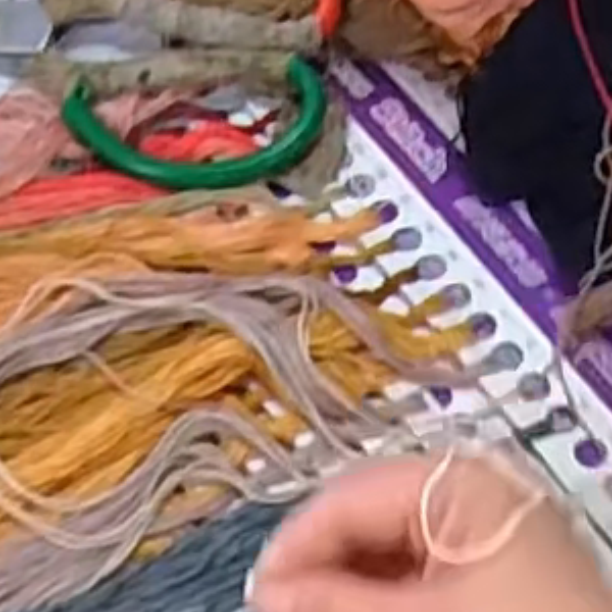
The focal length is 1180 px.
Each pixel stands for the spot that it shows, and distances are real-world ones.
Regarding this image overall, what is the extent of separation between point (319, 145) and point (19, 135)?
0.107m

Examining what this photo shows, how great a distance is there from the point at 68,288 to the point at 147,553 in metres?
0.090

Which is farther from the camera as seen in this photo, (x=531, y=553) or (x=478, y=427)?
(x=478, y=427)

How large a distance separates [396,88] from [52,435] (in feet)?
0.596

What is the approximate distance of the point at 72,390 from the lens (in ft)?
1.202

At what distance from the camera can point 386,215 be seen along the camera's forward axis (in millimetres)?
413

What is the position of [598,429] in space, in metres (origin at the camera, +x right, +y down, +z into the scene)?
(0.093, 0.039, 0.383)

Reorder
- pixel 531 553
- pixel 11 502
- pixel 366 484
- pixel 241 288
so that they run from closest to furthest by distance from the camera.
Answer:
pixel 531 553 → pixel 366 484 → pixel 11 502 → pixel 241 288

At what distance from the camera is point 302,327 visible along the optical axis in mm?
372

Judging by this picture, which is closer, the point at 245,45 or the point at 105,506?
the point at 105,506

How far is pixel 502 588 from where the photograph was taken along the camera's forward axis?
0.862 feet

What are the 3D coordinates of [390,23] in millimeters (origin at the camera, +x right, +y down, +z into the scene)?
(31, -104, 431)

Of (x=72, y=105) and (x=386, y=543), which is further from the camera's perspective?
(x=72, y=105)

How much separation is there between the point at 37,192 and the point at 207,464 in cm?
11.0

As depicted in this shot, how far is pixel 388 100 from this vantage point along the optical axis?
17.08 inches

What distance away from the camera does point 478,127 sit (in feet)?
1.331

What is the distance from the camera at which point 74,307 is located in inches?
15.00

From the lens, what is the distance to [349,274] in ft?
1.326

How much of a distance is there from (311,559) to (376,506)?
0.81 inches

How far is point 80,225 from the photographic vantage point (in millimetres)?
393

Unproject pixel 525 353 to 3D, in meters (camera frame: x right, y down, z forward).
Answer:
(0.072, 0.016, 0.391)

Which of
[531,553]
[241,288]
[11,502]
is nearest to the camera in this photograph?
[531,553]
